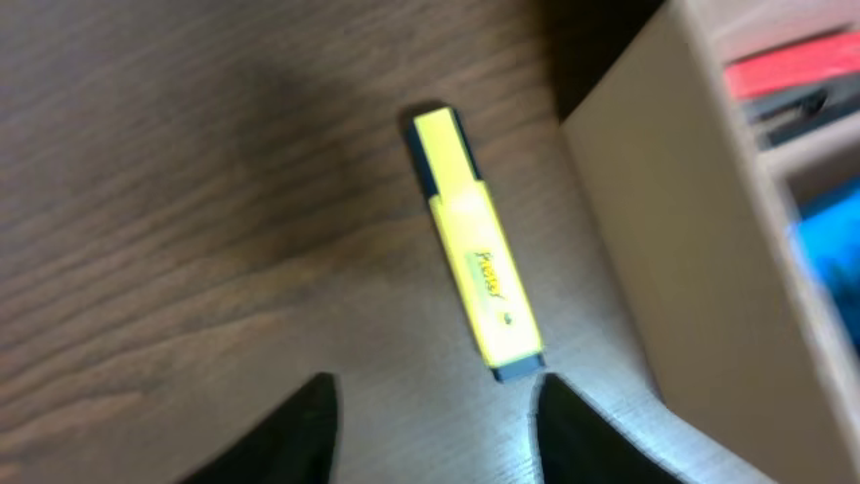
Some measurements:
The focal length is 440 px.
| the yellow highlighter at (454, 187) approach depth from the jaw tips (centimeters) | 10 |
